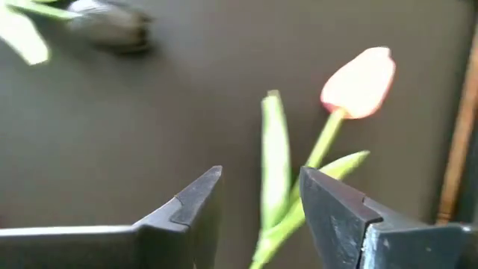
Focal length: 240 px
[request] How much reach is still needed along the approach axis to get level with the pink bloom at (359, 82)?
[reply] Approximately 6.1 centimetres.
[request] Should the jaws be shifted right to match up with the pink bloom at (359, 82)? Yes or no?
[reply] Yes.
